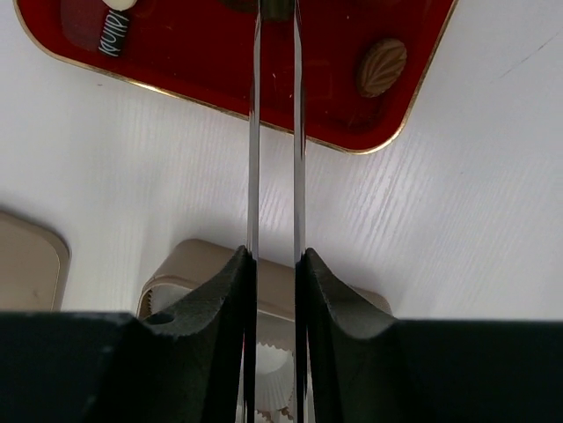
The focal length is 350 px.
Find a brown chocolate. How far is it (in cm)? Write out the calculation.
Position in the image: (383, 62)
Opposite edges: (364, 57), (396, 78)
Apparent size = √((396 − 364)² + (78 − 57)²) = 38 px
Real size ≈ 2.3 cm
Depth = focal length × real size ÷ apparent size = 350 × 2.3 ÷ 38 = 21.2 cm
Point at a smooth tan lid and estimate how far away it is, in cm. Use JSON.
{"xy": [33, 255], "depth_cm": 27.5}
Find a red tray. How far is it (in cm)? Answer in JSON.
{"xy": [186, 48], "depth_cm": 21.6}
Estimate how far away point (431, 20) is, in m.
0.196
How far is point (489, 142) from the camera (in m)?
0.227
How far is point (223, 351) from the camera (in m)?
0.076
